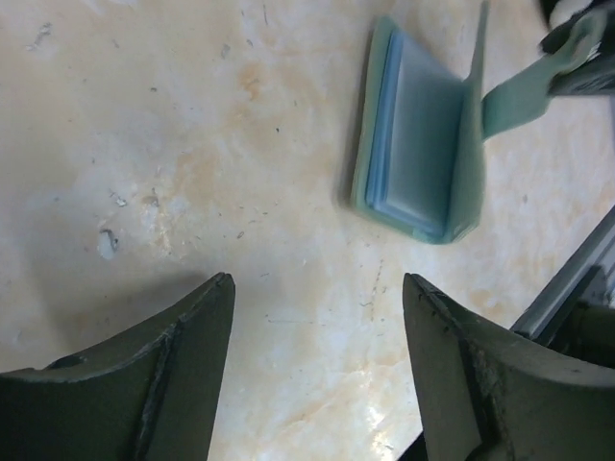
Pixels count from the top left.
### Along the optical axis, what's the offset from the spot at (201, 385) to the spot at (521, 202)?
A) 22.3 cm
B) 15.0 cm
A

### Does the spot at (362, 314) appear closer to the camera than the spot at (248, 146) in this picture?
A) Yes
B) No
B

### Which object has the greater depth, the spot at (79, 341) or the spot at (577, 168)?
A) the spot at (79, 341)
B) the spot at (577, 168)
B

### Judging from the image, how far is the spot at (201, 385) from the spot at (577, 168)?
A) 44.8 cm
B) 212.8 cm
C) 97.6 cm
A

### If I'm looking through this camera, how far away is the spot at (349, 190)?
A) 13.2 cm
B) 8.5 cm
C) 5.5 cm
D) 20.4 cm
D

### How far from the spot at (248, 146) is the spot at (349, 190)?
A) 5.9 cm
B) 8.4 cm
A

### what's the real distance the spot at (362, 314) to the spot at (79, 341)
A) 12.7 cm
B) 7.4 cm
A

